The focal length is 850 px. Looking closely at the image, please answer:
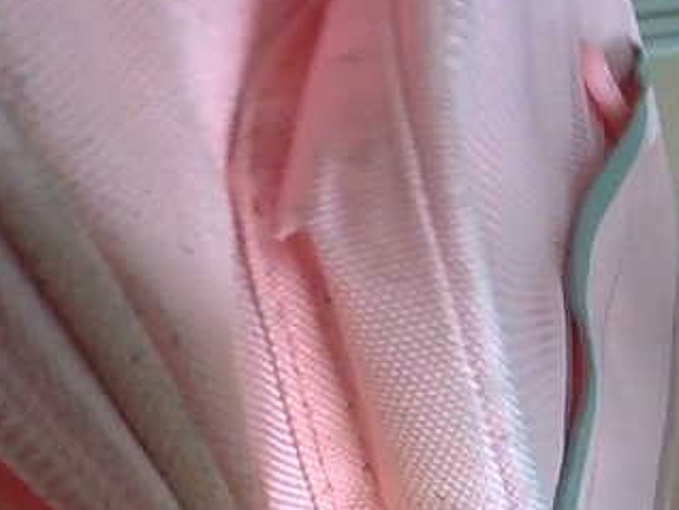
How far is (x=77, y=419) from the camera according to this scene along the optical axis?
0.061 metres

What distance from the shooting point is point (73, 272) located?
61mm

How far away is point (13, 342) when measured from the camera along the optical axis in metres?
0.058

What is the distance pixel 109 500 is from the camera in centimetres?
6.3

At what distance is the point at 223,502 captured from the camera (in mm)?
70

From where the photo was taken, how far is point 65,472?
0.060 meters

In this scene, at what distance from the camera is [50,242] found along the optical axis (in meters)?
0.059

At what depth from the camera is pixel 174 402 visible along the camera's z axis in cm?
6.7

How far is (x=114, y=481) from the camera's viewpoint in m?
0.063
